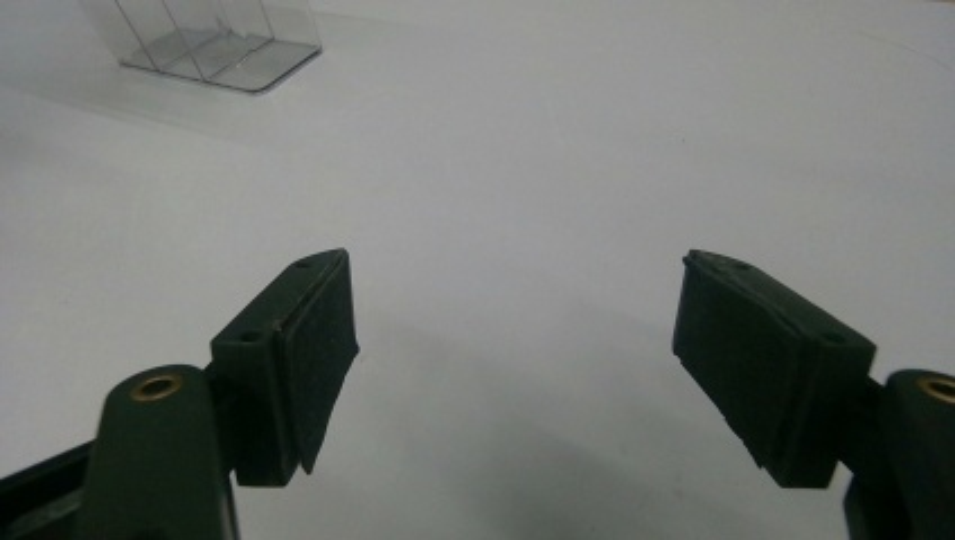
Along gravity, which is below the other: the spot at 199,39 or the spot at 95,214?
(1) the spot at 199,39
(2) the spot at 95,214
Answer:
2
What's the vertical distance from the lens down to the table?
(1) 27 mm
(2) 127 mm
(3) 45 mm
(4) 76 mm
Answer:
2
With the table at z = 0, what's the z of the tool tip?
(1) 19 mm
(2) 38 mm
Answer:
2
